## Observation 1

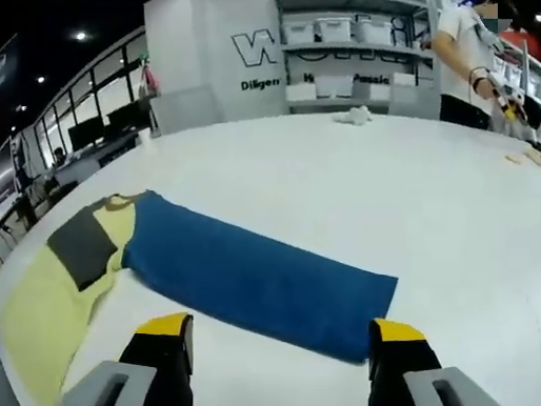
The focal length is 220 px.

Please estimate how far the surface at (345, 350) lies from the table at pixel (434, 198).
About 27 centimetres
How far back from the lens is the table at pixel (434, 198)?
About 27 centimetres
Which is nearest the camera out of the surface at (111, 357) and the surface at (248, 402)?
The surface at (248, 402)
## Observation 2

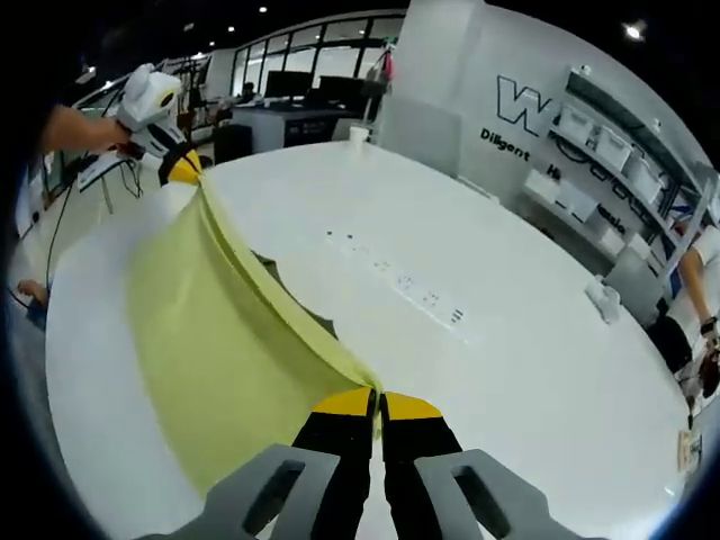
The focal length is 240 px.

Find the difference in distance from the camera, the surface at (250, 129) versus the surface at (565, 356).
About 152 centimetres
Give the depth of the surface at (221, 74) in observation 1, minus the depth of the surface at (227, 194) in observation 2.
195 centimetres
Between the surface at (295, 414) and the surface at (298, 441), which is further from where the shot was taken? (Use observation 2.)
The surface at (295, 414)
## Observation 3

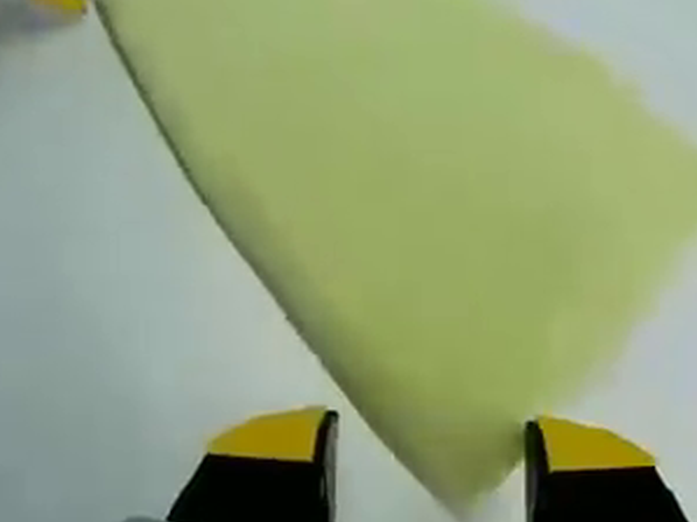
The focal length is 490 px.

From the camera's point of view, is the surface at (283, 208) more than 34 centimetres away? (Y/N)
N
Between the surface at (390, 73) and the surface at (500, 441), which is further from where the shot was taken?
The surface at (390, 73)
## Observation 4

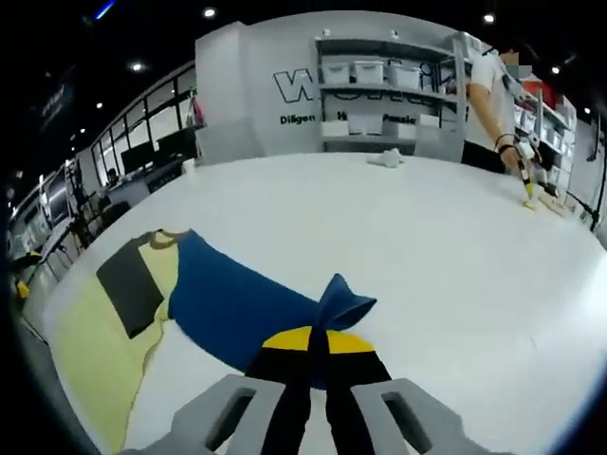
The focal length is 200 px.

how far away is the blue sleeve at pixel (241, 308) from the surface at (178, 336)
About 9 centimetres
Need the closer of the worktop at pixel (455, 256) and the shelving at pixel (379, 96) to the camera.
The worktop
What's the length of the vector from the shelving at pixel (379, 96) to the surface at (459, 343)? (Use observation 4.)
About 264 centimetres
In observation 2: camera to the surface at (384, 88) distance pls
About 178 centimetres
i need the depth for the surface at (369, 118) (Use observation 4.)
About 184 centimetres
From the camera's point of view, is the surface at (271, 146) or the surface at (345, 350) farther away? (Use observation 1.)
The surface at (271, 146)
